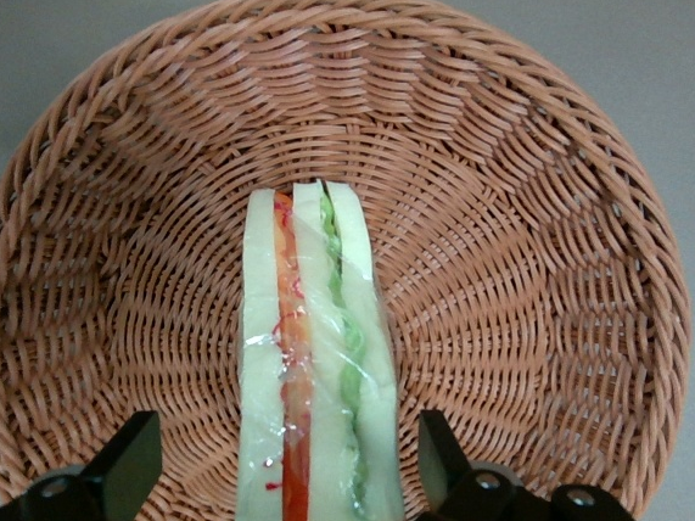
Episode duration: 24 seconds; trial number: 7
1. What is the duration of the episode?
24 seconds
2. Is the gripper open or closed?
It is open.
3. Does the surface at 199,147 appear deeper in the image than the sandwich seen at 313,381?
Yes.
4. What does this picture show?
A sandwich in clear plastic wrap lies in a round woven basket, with two black gripper fingers at the bottom of the view.
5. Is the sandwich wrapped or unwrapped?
The sandwich is wrapped in clear plastic.
6. Depth order question: does the surface at 342,514 come after the surface at 607,209 going away from the camera?
No.
7. please estimate depth for the surface at 531,73
(Unit: cm) Number only.
17.4
